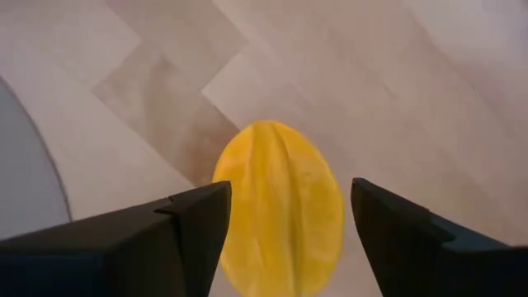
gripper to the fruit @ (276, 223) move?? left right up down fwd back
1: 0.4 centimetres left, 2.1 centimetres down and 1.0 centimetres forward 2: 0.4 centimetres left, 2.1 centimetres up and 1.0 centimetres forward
1
